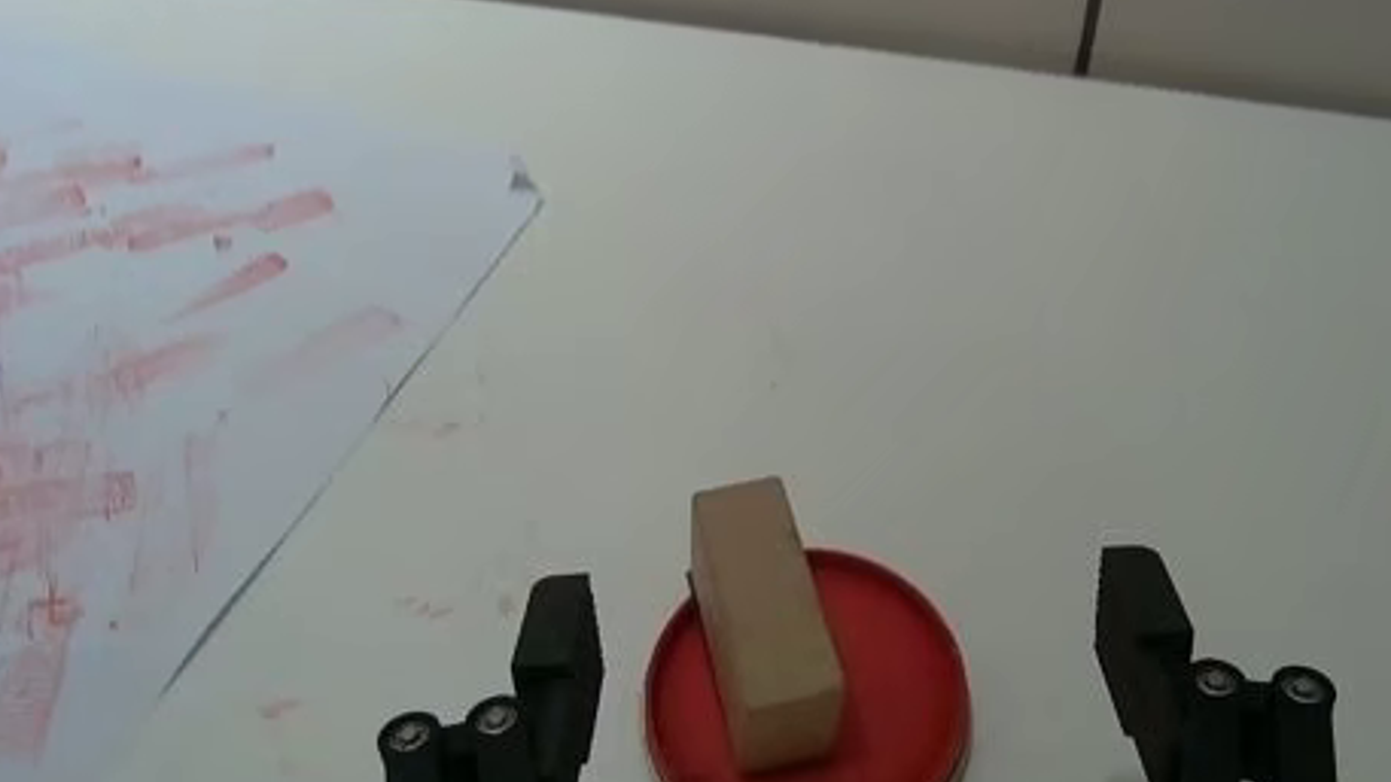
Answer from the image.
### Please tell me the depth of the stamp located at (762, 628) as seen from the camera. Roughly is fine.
The range from the camera to the stamp located at (762, 628) is 21cm.

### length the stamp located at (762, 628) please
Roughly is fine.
In the real world, the longest dimension of the stamp located at (762, 628) is about 5cm.

